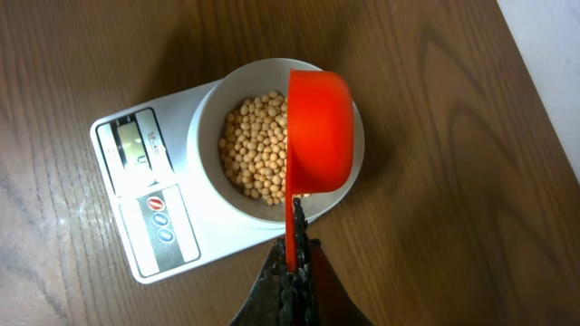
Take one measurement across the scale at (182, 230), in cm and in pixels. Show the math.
True size ≈ 15.1 cm
Edges: (154, 100), (212, 260)
Size in the image = √((212 − 154)² + (260 − 100)²) = 170 px
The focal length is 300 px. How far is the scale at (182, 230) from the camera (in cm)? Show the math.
Depth = focal length × true size / size in the image = 300 × 15.1 / 170 = 26.6 cm
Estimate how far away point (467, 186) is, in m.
0.312
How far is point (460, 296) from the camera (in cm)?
29.7
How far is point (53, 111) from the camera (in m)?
0.272
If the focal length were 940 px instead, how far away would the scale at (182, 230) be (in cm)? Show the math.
Depth = focal length × true size / size in the image = 940 × 15.1 / 170 = 83.5 cm
